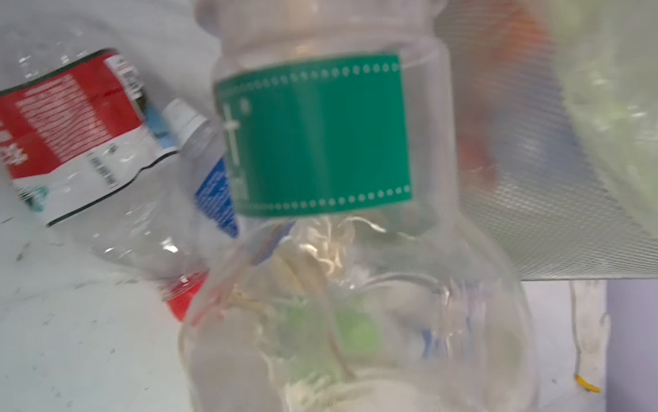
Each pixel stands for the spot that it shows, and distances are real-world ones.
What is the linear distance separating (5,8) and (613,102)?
12.67 inches

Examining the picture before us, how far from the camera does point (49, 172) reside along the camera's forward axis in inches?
9.07

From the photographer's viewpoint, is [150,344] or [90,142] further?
[150,344]

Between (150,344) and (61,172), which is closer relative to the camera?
(61,172)

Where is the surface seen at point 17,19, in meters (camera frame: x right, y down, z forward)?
(-0.175, -0.098, 0.268)

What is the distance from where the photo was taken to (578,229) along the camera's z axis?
189 millimetres

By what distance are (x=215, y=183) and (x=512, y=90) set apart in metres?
0.178

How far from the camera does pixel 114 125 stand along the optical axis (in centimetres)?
23.7

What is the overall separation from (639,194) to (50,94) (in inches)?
10.80

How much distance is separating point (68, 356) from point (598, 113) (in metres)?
0.291

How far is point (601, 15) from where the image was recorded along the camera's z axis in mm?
140

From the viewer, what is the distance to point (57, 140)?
22.6cm

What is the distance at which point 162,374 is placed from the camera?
0.850ft

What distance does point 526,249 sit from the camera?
22.4 centimetres

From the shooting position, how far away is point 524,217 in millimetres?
210

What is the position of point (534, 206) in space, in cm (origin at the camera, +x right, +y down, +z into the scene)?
(11.4, 0.0, 20.0)

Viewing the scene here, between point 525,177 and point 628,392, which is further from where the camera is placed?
point 628,392
